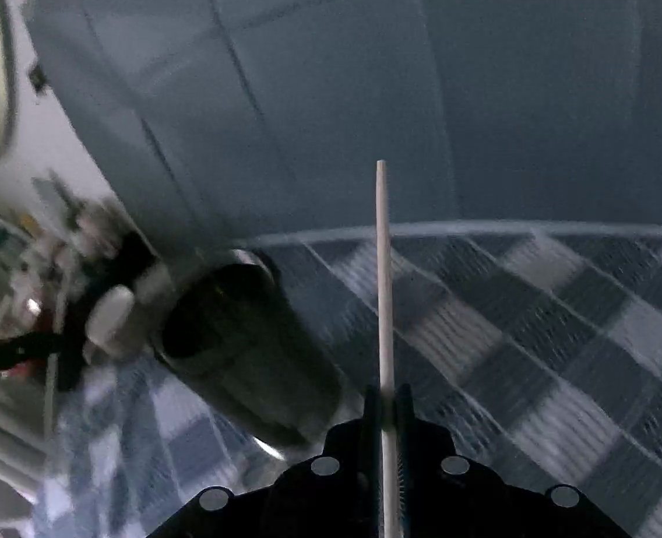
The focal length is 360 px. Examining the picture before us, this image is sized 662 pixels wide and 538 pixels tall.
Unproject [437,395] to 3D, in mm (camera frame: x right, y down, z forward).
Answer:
(95, 114, 299)

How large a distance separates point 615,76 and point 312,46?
0.307 metres

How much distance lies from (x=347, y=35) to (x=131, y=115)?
0.342 m

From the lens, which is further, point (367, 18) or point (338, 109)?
point (338, 109)

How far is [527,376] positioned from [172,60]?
53.4 cm

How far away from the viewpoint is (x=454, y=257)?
41.2 cm

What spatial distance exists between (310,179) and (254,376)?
0.300 m

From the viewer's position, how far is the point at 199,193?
0.531m

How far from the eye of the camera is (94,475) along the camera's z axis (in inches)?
13.81

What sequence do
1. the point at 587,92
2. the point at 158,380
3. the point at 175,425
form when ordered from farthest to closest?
the point at 158,380 > the point at 175,425 > the point at 587,92

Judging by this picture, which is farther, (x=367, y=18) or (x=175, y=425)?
(x=175, y=425)

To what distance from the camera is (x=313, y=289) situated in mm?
453

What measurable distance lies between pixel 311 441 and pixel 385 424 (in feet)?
0.662

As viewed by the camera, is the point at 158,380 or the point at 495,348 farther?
the point at 158,380

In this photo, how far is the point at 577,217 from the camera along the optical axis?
0.365 m

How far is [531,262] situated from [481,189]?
0.341 feet

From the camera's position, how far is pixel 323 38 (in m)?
0.313

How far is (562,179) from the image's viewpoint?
33.9 cm

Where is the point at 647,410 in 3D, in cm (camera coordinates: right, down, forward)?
(27.6, 11.9, 20.4)

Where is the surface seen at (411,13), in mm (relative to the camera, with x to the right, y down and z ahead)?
(64, -244, 270)

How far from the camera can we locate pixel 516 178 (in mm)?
362

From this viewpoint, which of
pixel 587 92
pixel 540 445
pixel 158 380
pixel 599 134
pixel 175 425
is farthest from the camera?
pixel 158 380

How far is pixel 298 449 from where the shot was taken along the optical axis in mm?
292
